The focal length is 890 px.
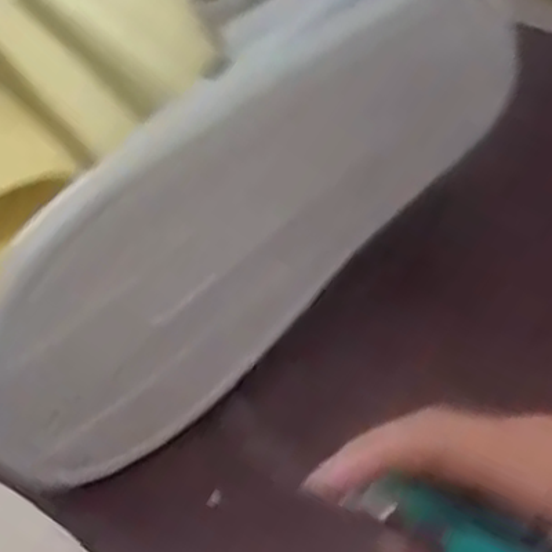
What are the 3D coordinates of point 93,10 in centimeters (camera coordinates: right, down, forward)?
(-8.6, -12.5, 42.2)

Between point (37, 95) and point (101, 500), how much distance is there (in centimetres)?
19.2

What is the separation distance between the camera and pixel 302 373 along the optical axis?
0.738 metres

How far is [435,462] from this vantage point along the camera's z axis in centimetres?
26.4

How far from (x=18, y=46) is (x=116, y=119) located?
6.3cm

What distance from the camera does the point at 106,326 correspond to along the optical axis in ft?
1.144

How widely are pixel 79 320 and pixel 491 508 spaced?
0.168m

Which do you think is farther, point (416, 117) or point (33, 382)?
point (416, 117)

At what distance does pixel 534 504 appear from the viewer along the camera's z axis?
0.259 meters

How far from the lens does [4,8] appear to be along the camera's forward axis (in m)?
0.437

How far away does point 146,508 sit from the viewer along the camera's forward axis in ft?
1.273

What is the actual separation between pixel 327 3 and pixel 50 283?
0.171m

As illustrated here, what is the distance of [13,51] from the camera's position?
0.435 meters

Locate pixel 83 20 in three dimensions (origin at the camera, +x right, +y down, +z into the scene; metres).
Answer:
(-0.091, -0.121, 0.424)

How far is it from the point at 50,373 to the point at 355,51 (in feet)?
0.587

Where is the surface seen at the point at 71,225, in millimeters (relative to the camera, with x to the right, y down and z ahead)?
(-76, -19, 332)

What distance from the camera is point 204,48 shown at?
16.30 inches

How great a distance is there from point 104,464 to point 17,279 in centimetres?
9.0

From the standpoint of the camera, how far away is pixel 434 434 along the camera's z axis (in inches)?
10.42
